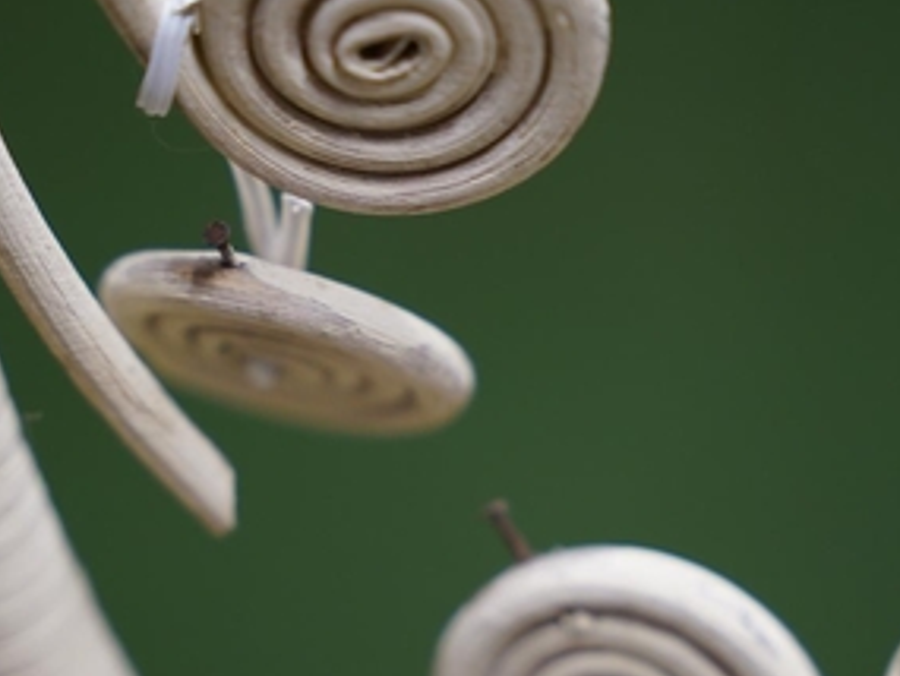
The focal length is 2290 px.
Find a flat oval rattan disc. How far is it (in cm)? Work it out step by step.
Pixel: (288, 342)
Opposite edges: (102, 289), (468, 396)
Size in the image = sqrt((468 - 102)**2 + (396 - 289)**2) = 381 px
Real size ~ 5.4 cm
Depth = focal length * real size / size in the image = 2290 * 5.4 / 381 = 32.5 cm
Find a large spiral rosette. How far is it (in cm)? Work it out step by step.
Pixel: (396, 36)
Opposite edges: (203, 33), (607, 42)
Size in the image = sqrt((607 - 203)**2 + (42 - 33)**2) = 404 px
Real size ~ 5.3 cm
Depth = focal length * real size / size in the image = 2290 * 5.3 / 404 = 30.0 cm
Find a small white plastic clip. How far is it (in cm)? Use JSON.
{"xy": [172, 36], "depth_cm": 29.9}
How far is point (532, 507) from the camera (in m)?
0.35
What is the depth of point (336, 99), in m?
0.30
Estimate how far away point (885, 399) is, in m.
0.33
